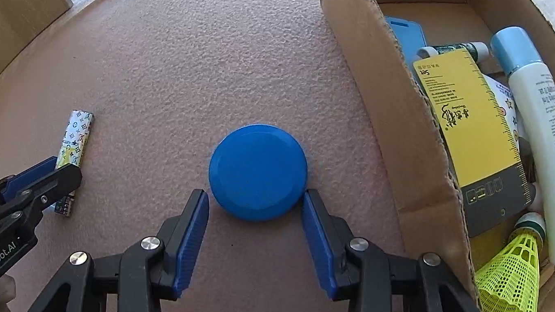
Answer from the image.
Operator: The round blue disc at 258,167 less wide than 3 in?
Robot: Yes.
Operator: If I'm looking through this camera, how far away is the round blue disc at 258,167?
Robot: 11.7 cm.
